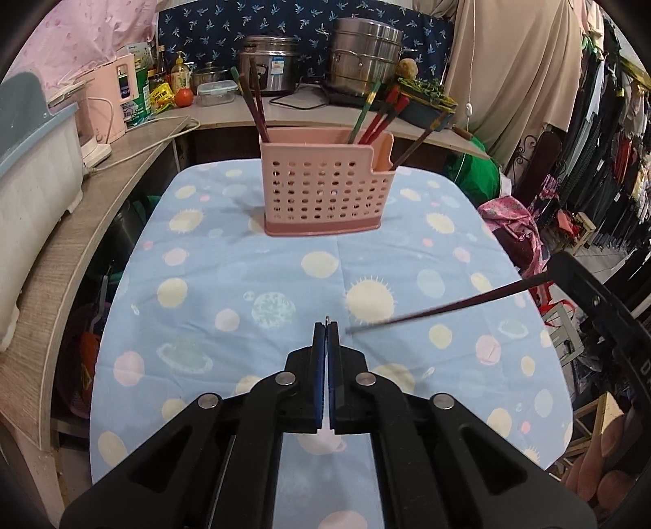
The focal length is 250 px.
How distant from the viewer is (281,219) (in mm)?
348

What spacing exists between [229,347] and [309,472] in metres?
0.157

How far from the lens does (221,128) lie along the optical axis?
2.267 ft

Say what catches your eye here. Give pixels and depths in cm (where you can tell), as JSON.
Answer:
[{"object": "gold spoon", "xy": [326, 320]}, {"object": "pink perforated utensil holder", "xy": [326, 195], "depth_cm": 32.7}, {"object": "chopstick", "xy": [444, 307]}, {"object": "blue planet-print cloth", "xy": [285, 285], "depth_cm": 31.1}]

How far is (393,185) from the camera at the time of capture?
1.644 feet

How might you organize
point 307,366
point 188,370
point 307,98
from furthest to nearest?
1. point 307,98
2. point 188,370
3. point 307,366

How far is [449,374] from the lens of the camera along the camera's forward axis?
9.95 inches

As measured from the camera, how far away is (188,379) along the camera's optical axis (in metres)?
0.217

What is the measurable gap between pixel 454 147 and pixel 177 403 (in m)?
0.993

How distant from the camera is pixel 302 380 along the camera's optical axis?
80 mm

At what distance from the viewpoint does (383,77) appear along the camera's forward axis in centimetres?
72.3

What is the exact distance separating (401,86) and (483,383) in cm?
94.1

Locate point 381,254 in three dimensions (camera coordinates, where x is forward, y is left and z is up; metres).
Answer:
(0.364, -0.082, 0.014)

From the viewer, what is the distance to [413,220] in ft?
1.408

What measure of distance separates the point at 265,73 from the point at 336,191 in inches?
29.62

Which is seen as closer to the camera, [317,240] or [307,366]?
[307,366]

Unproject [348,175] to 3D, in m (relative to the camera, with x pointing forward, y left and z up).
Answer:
(0.311, -0.029, 0.115)

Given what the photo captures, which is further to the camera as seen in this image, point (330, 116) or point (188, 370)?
point (330, 116)
